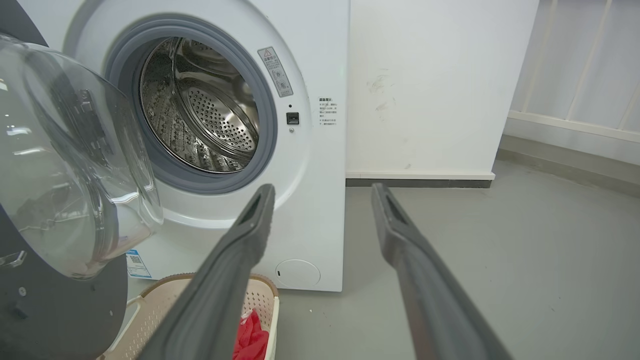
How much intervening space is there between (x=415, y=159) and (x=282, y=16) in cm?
87.5

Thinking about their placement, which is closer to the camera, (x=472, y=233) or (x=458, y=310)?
(x=458, y=310)

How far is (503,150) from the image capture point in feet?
4.408

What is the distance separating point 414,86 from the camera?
3.077ft

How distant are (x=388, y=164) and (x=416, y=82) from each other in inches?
13.80

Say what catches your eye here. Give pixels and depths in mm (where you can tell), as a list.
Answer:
- washing machine door (60, 175)
- cream laundry basket (260, 295): 566 mm

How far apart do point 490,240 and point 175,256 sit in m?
0.971

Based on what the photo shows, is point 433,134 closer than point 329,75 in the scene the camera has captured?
No

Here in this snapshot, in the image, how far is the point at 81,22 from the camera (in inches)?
15.97

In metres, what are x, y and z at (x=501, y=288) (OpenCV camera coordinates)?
(0.509, 0.307, 0.667)

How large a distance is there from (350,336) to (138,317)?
0.459 meters

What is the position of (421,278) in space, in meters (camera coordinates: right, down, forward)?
(0.031, 0.030, 0.073)

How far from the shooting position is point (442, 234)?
86.6cm

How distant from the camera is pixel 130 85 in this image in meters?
0.494

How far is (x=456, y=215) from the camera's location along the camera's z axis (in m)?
0.954

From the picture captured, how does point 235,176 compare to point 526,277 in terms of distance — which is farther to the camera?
point 526,277

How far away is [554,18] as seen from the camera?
1.072m

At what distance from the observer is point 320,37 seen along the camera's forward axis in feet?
1.218
